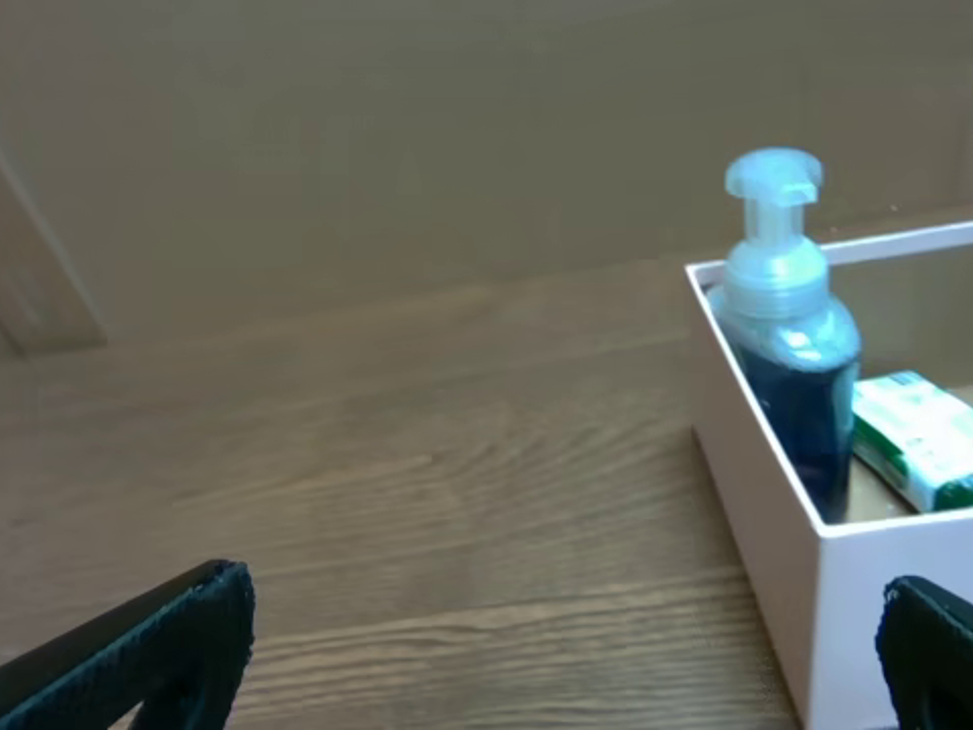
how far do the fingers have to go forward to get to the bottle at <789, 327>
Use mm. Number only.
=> 173
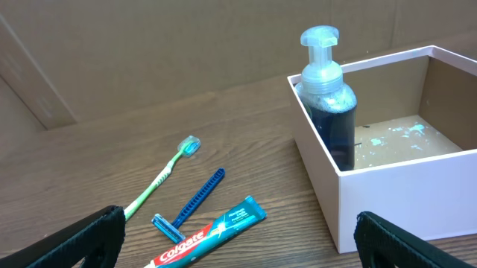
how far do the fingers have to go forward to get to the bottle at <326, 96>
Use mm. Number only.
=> 168
